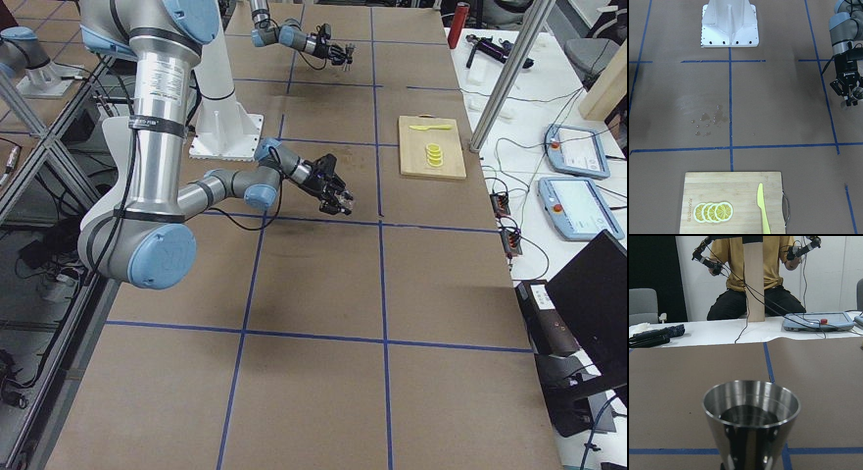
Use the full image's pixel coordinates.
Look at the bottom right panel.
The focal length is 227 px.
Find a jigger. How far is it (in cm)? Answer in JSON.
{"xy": [751, 417], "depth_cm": 13.5}
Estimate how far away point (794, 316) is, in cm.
116.0
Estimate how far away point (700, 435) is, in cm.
33.0
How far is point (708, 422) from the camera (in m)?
0.111
